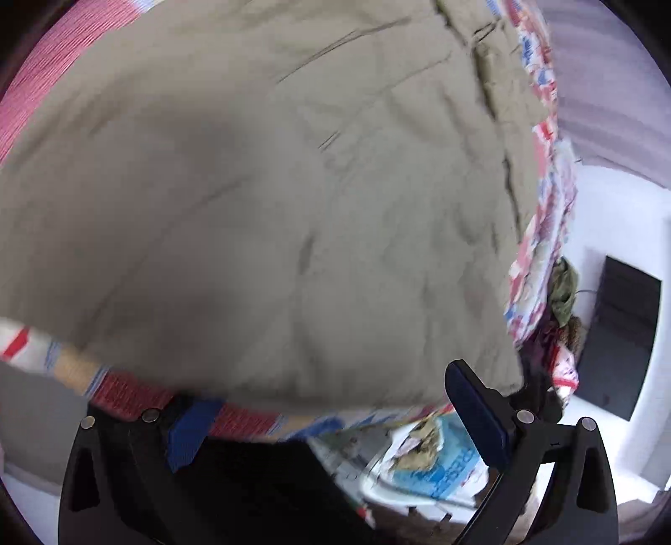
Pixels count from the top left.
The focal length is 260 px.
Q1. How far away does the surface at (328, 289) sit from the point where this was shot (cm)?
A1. The estimated depth of the surface at (328, 289) from the camera is 10.7 cm.

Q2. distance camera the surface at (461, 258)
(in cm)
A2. From the viewpoint of this photo, the surface at (461, 258) is 20.0 cm away.

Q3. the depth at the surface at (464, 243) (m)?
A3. The estimated depth of the surface at (464, 243) from the camera is 0.200 m.

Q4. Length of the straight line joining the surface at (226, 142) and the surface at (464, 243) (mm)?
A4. From the surface at (226, 142) to the surface at (464, 243) it is 196 mm.

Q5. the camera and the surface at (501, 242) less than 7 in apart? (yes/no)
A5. No.

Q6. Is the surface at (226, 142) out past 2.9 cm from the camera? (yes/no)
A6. Yes.

